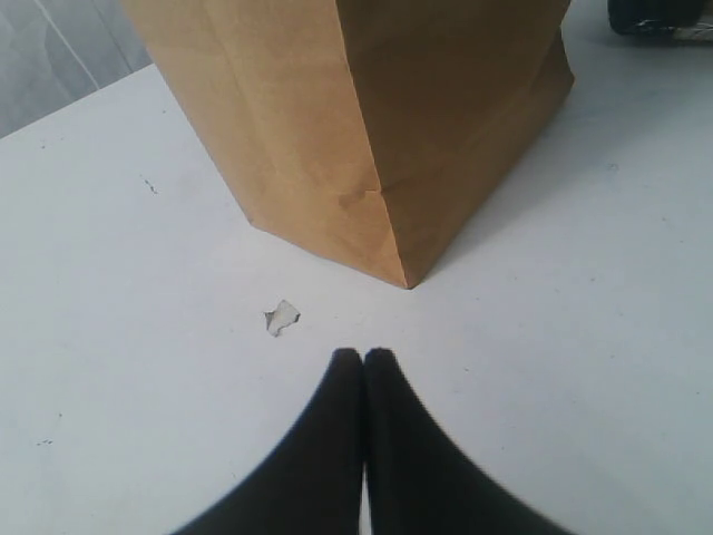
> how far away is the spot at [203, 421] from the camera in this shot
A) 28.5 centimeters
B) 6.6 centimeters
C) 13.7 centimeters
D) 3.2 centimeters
A
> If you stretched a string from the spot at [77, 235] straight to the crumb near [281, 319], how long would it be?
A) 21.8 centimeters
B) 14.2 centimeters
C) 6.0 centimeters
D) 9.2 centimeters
A
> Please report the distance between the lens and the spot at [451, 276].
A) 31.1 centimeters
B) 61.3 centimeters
A
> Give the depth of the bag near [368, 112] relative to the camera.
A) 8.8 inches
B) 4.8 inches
A
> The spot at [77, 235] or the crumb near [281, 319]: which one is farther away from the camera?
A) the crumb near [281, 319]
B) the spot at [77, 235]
B
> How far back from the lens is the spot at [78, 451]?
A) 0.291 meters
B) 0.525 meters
A
